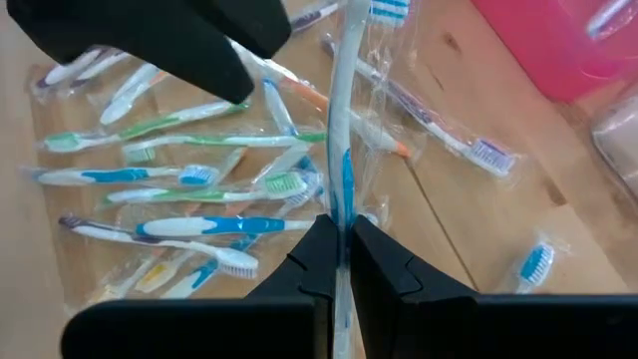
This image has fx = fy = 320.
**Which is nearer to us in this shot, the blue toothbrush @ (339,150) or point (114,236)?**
the blue toothbrush @ (339,150)

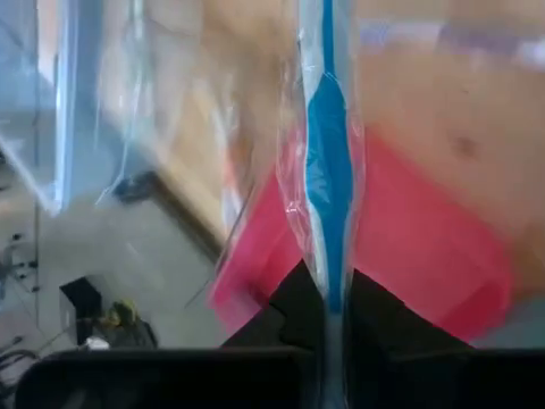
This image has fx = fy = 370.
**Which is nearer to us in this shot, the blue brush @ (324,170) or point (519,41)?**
the blue brush @ (324,170)

